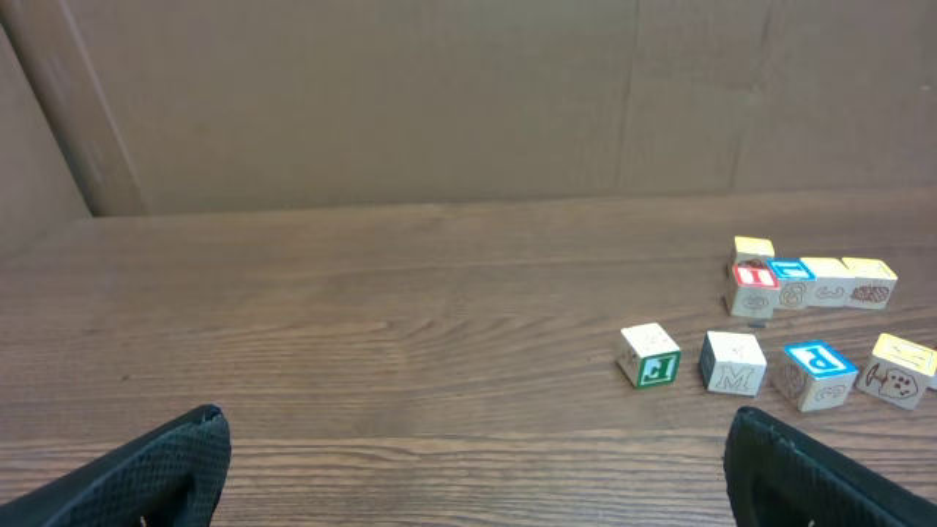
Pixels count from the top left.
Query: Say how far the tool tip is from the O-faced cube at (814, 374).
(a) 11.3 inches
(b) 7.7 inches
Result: (a) 11.3 inches
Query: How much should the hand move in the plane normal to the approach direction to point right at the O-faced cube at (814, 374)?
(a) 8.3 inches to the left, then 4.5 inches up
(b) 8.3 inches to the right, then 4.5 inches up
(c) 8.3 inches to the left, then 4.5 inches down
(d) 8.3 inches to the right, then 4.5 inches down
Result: (d) 8.3 inches to the right, then 4.5 inches down
